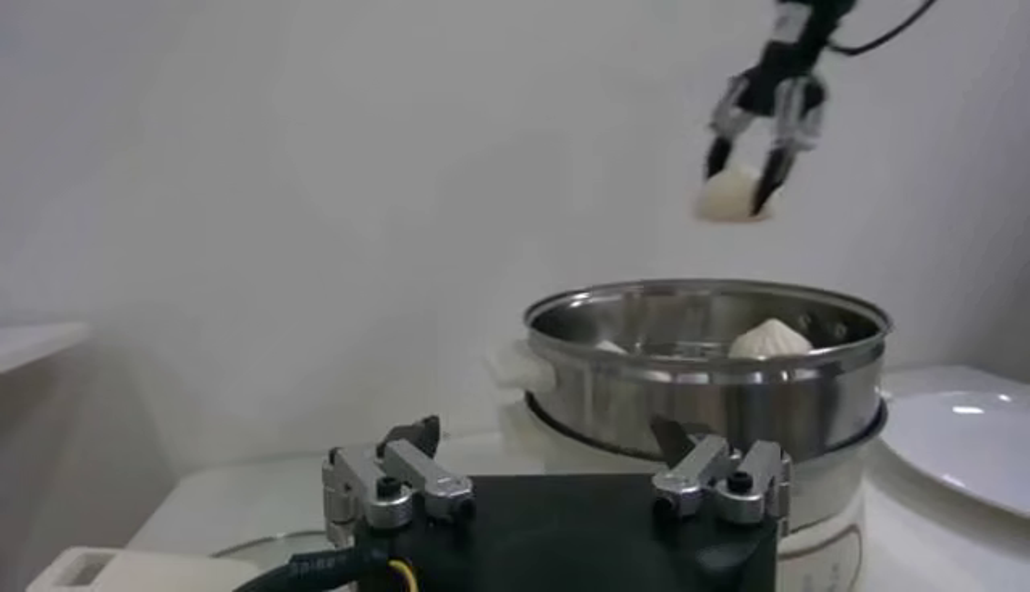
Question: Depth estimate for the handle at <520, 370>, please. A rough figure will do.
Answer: From the look of it, the handle at <520, 370> is 408 millimeters from the camera.

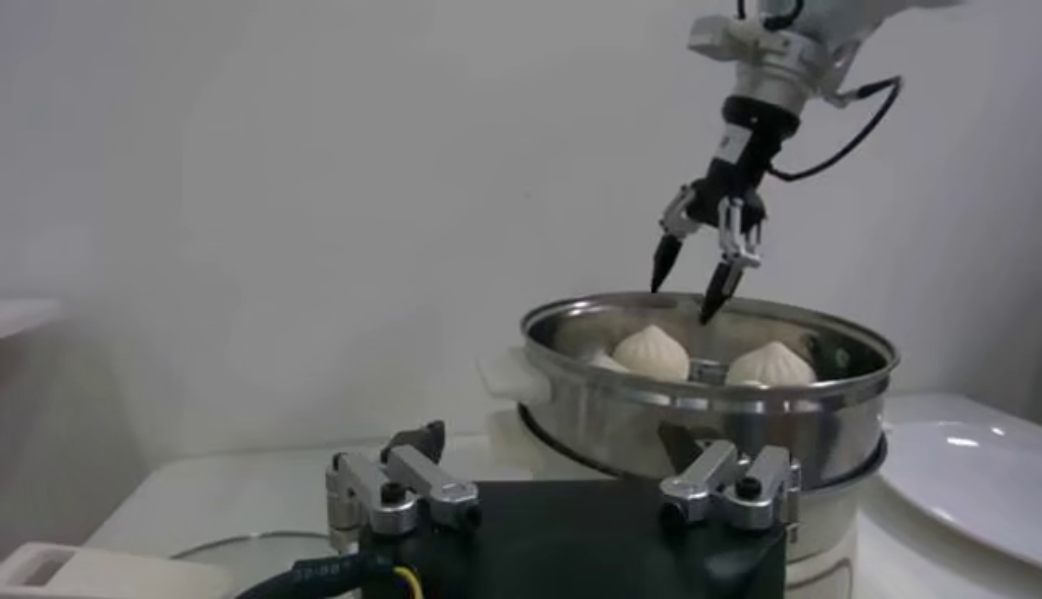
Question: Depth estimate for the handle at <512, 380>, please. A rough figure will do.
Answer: From the look of it, the handle at <512, 380> is 400 millimeters from the camera.

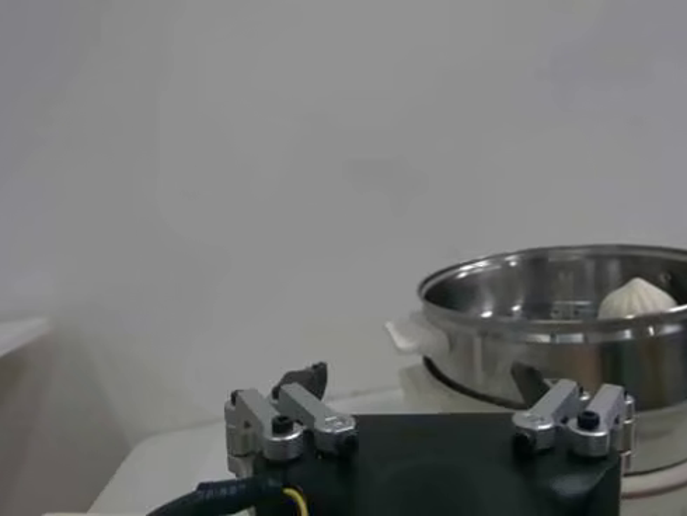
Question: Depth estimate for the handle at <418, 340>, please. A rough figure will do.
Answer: From the look of it, the handle at <418, 340> is 405 millimeters from the camera.

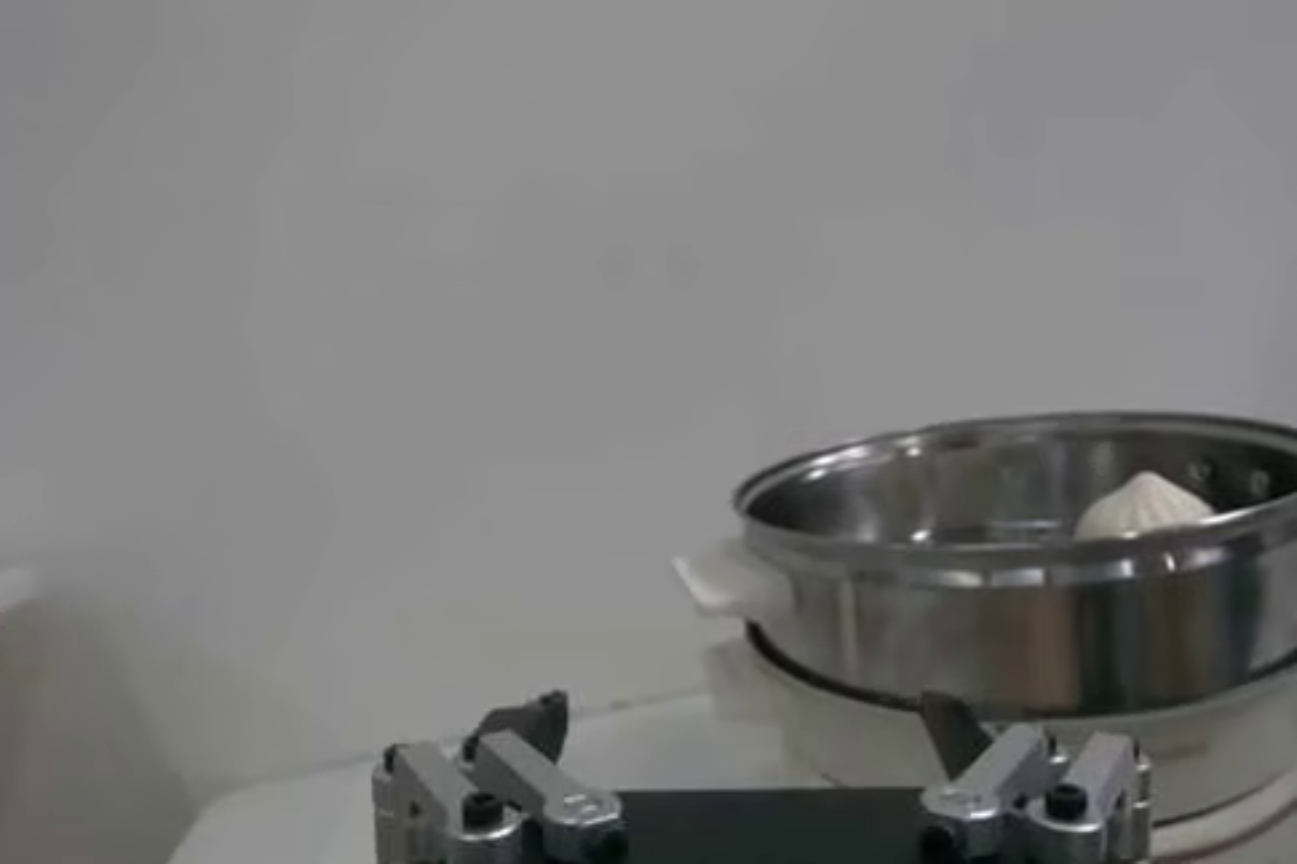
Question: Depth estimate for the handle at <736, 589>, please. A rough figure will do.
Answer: From the look of it, the handle at <736, 589> is 416 millimeters from the camera.

